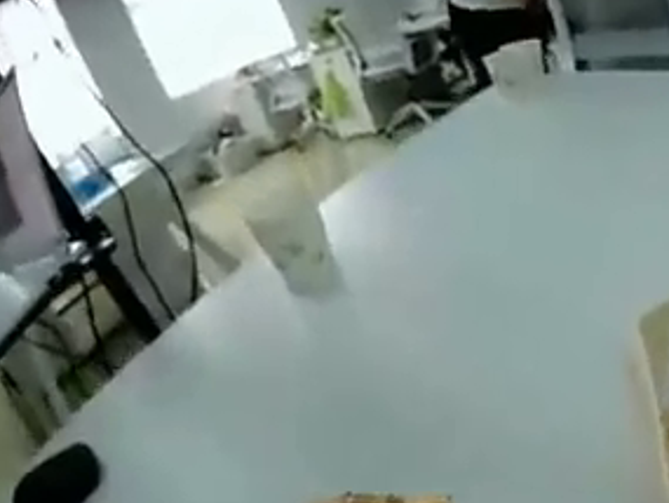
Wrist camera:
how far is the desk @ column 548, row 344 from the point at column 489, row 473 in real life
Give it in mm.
The actual distance between the point at column 489, row 473 and the desk @ column 548, row 344 is close to 98 mm.
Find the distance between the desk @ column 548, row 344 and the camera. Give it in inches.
In camera coordinates, the desk @ column 548, row 344 has a depth of 11.2 in.
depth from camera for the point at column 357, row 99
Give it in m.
In this image, the depth of the point at column 357, row 99 is roughly 3.664 m.
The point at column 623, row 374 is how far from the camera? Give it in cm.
In this image, the depth of the point at column 623, row 374 is roughly 23.9 cm.
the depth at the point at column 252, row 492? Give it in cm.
The point at column 252, row 492 appears at a camera distance of 27.3 cm.
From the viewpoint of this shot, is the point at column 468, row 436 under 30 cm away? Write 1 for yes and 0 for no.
1
